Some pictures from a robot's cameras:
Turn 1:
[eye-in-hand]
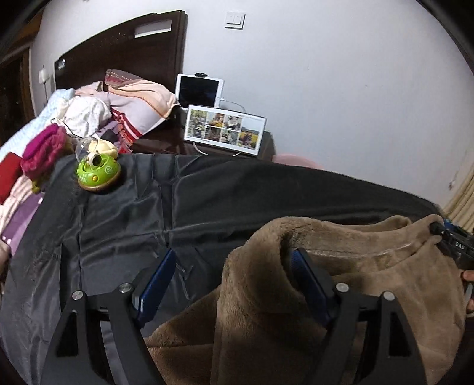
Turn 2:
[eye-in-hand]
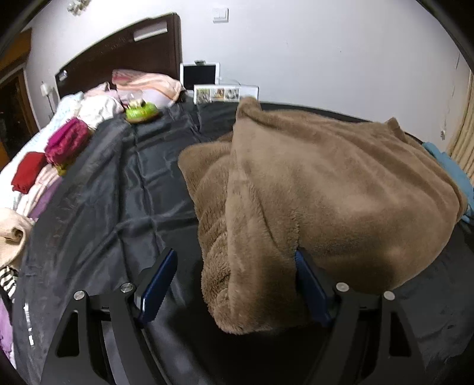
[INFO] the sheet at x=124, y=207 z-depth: 6.8 inches.
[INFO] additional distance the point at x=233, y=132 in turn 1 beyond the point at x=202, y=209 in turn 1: 16.0 inches.
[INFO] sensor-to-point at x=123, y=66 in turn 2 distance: 32.7 inches.
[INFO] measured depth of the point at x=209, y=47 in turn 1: 24.8 inches.
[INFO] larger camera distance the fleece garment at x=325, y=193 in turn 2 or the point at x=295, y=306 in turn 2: The fleece garment at x=325, y=193 in turn 2.
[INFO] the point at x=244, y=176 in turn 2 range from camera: 5.0 inches.
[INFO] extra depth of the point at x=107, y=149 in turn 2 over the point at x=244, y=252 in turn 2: 6.4 inches.
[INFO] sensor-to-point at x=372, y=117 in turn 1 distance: 23.9 inches.
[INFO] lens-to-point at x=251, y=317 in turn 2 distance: 3.1 inches.
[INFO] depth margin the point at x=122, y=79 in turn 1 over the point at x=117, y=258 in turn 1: 22.1 inches.
